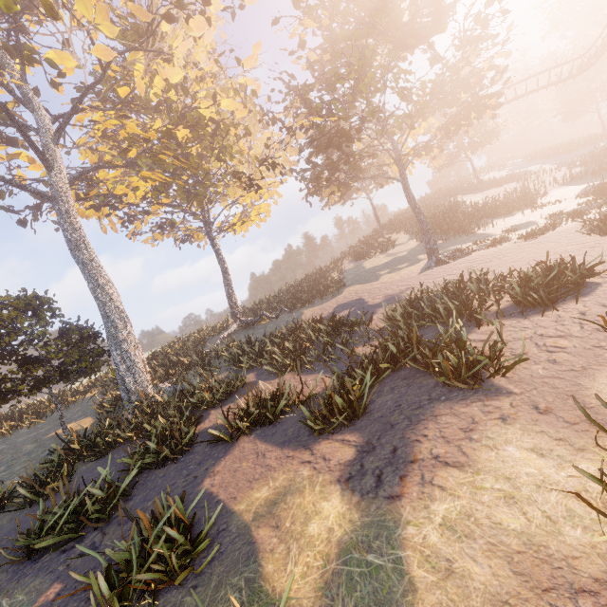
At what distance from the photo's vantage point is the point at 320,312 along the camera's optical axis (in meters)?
20.2

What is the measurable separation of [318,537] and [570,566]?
3.05 meters

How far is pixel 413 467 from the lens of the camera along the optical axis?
207 inches

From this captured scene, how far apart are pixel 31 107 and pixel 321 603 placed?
22.3 metres

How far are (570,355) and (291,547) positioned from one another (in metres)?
7.06

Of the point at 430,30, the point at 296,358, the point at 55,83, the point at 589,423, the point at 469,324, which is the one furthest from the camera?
the point at 430,30

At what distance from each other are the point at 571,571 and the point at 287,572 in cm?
336

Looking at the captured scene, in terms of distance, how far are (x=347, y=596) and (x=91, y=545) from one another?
581 centimetres

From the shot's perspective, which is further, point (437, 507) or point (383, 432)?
point (383, 432)

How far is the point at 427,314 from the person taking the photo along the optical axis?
12.5 metres

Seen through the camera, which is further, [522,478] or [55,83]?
[55,83]

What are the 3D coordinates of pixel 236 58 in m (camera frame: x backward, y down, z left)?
(-16.48, -13.32, 3.63)

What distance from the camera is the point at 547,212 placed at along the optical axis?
883 inches

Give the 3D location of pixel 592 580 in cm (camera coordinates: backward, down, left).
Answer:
(-314, 287, -299)

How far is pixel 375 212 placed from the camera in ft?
122

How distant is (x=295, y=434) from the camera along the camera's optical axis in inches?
298

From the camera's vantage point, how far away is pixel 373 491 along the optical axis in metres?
5.04

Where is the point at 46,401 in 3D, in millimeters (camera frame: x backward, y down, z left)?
(-18938, 6125, 16008)

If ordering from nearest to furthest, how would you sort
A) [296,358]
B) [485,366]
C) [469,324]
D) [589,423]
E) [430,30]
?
[589,423], [485,366], [469,324], [296,358], [430,30]

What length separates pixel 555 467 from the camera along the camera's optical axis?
448 centimetres

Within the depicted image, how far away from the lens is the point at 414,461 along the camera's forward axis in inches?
211

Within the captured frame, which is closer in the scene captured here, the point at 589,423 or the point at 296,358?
the point at 589,423

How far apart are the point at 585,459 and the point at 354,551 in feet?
11.9
